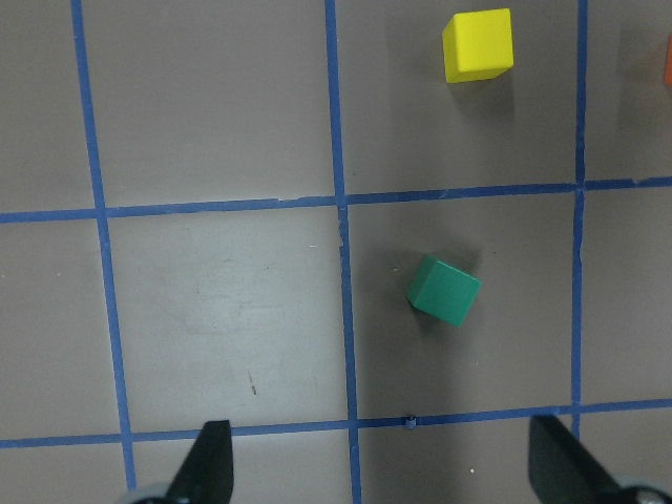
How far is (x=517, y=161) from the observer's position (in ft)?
1.60

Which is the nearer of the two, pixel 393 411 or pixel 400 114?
pixel 400 114

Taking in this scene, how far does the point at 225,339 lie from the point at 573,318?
368 mm

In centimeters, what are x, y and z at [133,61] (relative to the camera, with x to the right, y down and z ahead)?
(-19.9, -18.3, 46.7)

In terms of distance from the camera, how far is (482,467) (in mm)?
534

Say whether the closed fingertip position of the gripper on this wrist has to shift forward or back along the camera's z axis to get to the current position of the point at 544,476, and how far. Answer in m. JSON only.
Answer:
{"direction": "back", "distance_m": 0.026}

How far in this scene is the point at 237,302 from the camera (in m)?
0.50

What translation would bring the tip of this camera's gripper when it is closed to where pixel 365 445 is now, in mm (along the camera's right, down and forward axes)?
(16, 153, 368)

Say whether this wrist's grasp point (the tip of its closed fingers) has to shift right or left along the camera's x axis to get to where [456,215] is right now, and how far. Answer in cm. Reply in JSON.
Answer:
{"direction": "right", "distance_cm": 10.6}

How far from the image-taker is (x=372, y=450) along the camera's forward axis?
52.9 centimetres

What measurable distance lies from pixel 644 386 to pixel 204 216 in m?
0.50

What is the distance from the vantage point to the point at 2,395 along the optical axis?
1.680ft

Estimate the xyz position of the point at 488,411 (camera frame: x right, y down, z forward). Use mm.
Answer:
(160, 173, 525)

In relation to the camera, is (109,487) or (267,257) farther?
(109,487)

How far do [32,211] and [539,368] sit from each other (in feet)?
1.80

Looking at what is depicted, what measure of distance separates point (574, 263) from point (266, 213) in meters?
0.32

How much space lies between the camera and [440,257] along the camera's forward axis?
19.71 inches

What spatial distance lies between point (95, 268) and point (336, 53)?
12.78 inches

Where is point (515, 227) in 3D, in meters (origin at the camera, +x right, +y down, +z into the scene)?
(0.179, -0.024, 0.497)

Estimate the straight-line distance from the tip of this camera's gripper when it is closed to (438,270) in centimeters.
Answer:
30.7

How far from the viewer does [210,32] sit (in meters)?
0.47

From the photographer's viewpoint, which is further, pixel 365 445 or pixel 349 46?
pixel 365 445

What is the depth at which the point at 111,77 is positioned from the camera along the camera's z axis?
0.47m

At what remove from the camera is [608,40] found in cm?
47.4

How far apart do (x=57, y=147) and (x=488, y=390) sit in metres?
0.51
